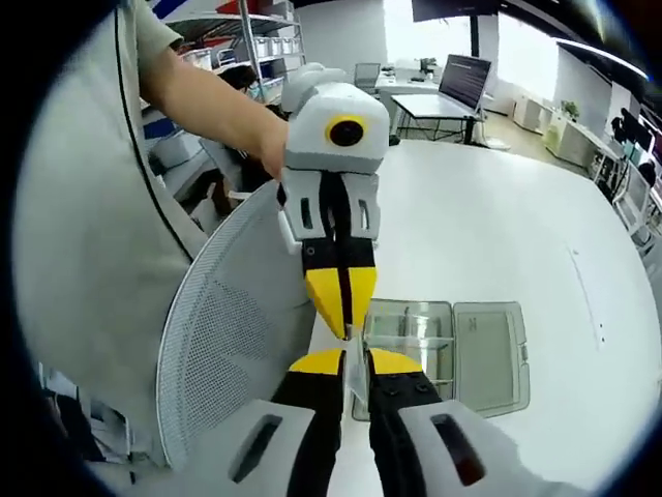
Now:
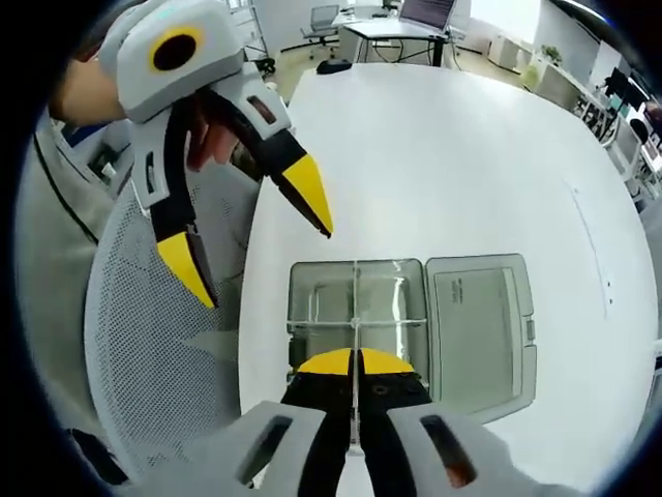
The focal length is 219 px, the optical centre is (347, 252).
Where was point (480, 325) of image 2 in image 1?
[488, 350]
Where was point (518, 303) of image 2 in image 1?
[516, 336]
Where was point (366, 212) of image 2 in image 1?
[413, 271]
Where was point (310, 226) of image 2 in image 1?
hidden
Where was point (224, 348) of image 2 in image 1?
[289, 360]
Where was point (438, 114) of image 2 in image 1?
[467, 194]
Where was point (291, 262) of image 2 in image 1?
hidden
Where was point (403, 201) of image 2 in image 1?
[439, 265]
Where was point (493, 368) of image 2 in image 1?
[498, 382]
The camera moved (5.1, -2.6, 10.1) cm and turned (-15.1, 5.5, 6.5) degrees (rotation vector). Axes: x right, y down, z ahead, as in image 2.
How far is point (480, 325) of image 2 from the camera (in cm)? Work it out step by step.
In image 1: (488, 350)
Lens distortion: too large to triangulate
Depth ≈ 18.2 cm
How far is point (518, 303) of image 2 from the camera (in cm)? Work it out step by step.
In image 1: (516, 336)
Lens distortion: too large to triangulate
Depth ≈ 17.2 cm
